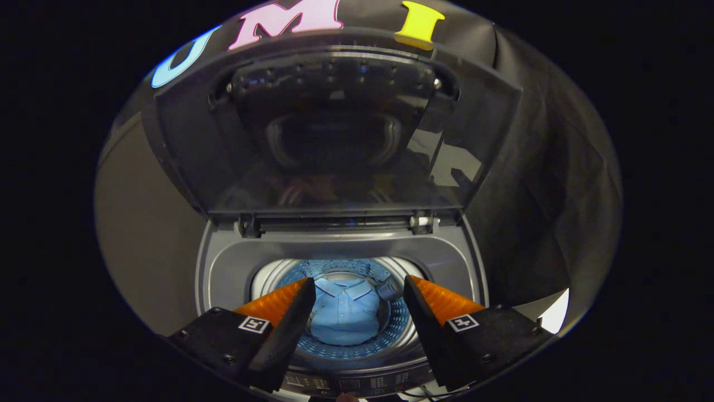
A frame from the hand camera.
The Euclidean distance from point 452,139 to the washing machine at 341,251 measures 0.206m.
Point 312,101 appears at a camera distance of 0.115m.
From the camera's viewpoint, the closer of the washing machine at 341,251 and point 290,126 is point 290,126.
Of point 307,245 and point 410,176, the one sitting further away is point 307,245.
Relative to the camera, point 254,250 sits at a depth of 0.216m.
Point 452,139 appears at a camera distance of 0.153m.
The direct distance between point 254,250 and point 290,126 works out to 0.190m.
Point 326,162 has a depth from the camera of 0.165m.
